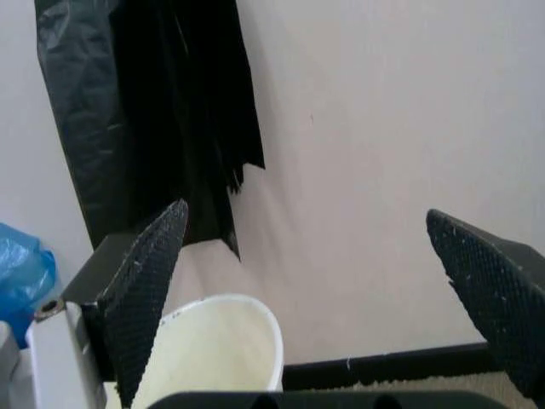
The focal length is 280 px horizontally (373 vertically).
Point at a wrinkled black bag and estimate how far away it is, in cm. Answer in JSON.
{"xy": [148, 80], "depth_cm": 41.8}
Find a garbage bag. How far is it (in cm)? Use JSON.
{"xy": [27, 266], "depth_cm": 61.1}
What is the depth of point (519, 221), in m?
0.468
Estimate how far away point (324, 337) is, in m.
0.588
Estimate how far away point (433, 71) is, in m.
0.430
